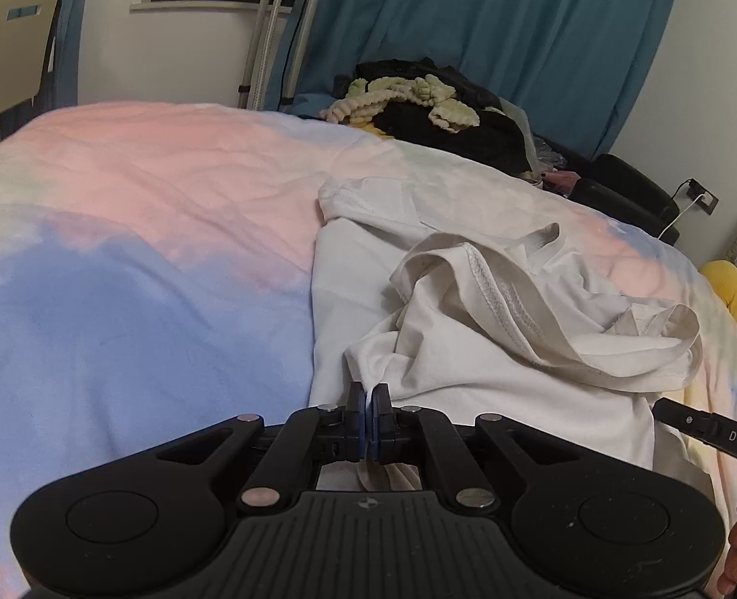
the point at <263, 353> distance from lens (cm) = 19
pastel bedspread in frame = Yes
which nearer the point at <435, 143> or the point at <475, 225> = point at <475, 225>
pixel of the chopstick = Not in view
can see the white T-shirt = Yes
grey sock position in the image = Not in this picture
